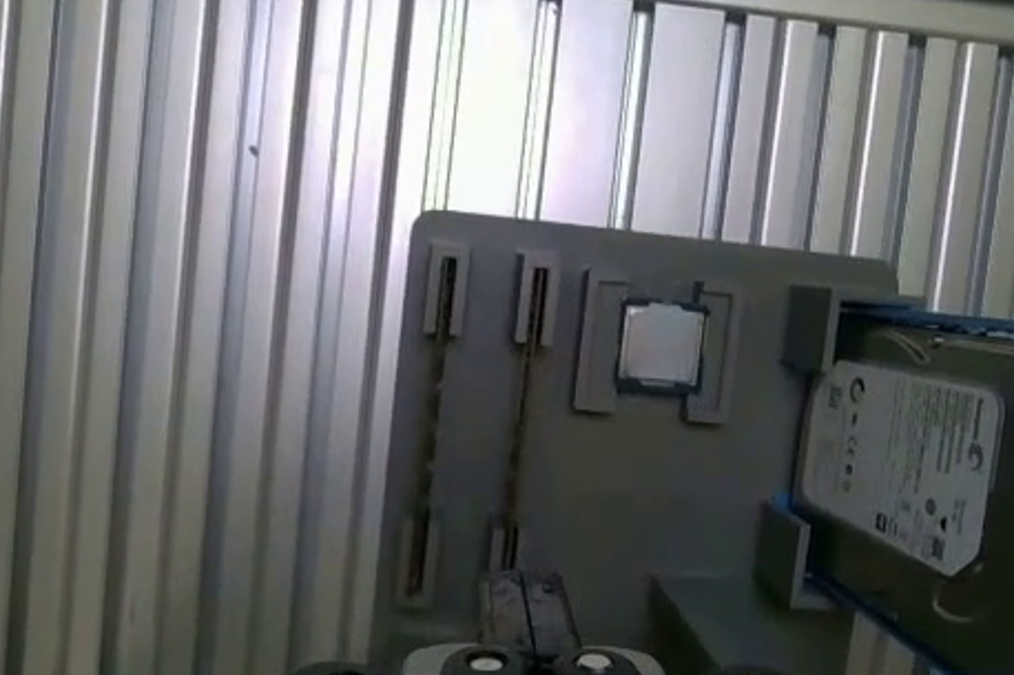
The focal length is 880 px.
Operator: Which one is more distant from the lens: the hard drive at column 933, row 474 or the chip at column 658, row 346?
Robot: The chip
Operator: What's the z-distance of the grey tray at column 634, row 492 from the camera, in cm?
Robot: 37 cm
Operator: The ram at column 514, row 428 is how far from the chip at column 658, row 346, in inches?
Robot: 3 in
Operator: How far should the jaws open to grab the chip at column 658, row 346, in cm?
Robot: 3 cm
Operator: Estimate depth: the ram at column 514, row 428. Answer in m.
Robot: 0.36 m
